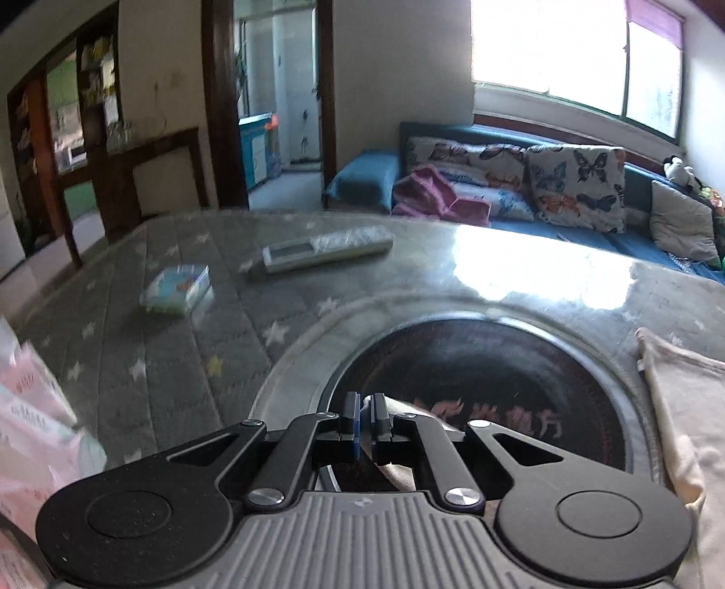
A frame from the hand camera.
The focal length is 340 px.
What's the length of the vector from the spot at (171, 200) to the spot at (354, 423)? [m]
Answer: 2.45
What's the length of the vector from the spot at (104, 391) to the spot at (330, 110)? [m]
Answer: 1.87
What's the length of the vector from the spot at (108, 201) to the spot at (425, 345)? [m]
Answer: 2.76
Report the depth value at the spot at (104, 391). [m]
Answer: 0.23
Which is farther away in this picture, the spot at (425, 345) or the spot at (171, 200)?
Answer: spot at (171, 200)
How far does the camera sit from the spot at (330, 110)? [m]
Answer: 1.63
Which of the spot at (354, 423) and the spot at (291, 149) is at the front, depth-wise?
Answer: spot at (354, 423)
